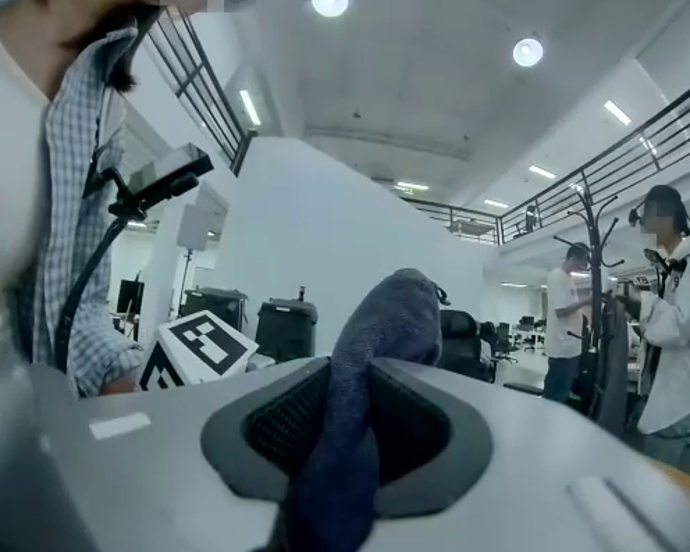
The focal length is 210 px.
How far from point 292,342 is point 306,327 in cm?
19.9

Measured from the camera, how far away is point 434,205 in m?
4.14

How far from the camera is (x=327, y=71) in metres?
2.91

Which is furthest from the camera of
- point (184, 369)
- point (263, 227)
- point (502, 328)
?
point (502, 328)

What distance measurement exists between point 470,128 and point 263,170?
14.395 feet

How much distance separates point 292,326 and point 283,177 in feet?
6.35

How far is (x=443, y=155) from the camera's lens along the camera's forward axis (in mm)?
4428

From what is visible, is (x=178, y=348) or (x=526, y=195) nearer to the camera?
(x=178, y=348)

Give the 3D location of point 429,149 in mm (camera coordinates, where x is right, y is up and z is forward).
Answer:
(2056, 3084, 4368)

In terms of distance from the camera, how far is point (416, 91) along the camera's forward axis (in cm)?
303.8

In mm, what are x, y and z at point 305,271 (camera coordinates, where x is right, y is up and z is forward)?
(-465, 47, 2439)

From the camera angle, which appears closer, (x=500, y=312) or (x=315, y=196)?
(x=315, y=196)

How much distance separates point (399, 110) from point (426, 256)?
3.35 meters

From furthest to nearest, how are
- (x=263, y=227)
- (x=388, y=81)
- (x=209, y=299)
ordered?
1. (x=388, y=81)
2. (x=263, y=227)
3. (x=209, y=299)

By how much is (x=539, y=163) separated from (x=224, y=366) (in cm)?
601.0

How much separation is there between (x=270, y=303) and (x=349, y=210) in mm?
1503

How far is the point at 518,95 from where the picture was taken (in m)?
2.32

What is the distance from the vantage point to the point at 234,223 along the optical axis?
2.46 m

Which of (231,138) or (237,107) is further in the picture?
(237,107)

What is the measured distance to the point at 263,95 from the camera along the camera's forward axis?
9.726 ft

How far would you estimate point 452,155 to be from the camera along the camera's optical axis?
4.34m

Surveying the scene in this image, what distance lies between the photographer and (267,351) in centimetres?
187.9

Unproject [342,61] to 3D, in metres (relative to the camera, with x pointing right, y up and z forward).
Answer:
(-0.082, 3.851, 2.700)
